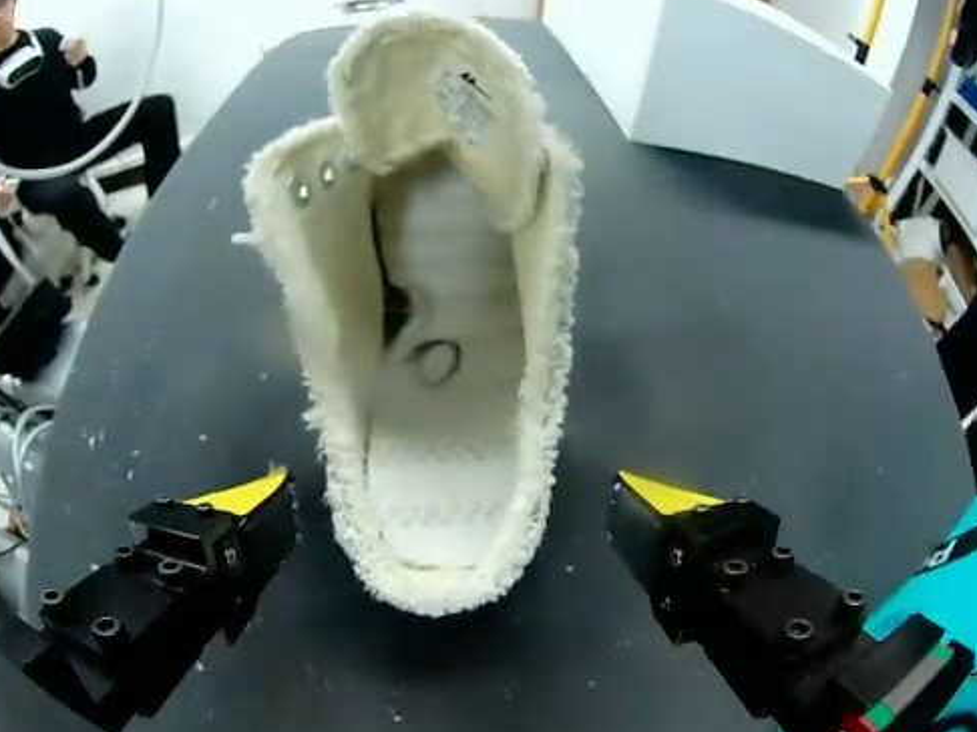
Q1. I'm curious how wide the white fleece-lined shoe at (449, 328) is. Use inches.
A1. About 3.3 inches.

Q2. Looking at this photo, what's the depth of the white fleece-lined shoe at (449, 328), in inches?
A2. 7.3 inches.

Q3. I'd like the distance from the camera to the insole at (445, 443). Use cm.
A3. The depth is 15.6 centimetres.

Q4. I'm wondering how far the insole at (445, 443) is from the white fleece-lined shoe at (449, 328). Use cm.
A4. Approximately 5.2 centimetres.

